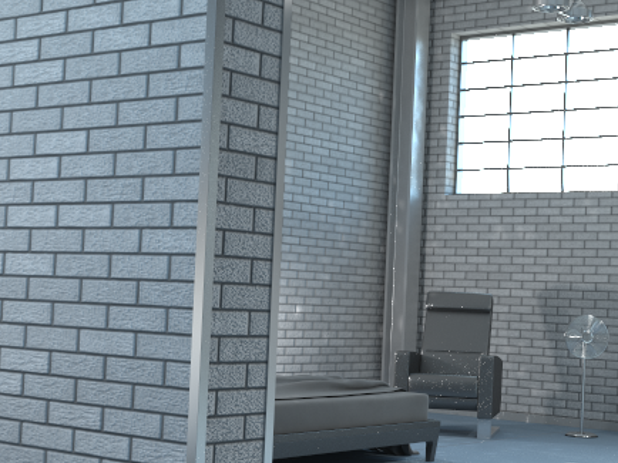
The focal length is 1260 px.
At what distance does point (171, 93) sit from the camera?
348cm

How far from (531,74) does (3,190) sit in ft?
26.5

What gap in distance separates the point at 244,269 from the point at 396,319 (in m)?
8.17

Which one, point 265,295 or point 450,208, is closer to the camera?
point 265,295

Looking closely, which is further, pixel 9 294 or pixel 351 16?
pixel 351 16

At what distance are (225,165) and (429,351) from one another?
6.79m

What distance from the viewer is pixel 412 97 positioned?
1153 centimetres

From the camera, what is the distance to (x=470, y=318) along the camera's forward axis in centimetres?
1010

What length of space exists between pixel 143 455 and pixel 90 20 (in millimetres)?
1261

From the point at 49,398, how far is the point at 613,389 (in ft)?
24.6

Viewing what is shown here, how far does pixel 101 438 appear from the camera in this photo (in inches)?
140

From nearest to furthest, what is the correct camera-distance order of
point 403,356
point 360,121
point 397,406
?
point 397,406 → point 403,356 → point 360,121

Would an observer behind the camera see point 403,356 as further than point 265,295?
Yes

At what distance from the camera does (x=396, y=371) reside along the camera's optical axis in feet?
31.1

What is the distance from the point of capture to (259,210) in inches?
139

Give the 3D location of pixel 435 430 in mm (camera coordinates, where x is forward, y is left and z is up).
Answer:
(7823, -788, -1245)

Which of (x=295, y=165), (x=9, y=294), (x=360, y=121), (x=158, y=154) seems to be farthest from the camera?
(x=360, y=121)

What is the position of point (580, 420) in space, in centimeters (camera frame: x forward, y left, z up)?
(983, -214, -149)

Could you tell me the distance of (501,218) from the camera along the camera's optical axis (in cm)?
1119

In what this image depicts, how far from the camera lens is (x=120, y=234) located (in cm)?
358

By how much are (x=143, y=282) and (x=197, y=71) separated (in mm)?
596

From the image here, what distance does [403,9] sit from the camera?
11757 mm

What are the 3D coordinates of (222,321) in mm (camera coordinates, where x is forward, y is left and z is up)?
(3418, 231, -243)
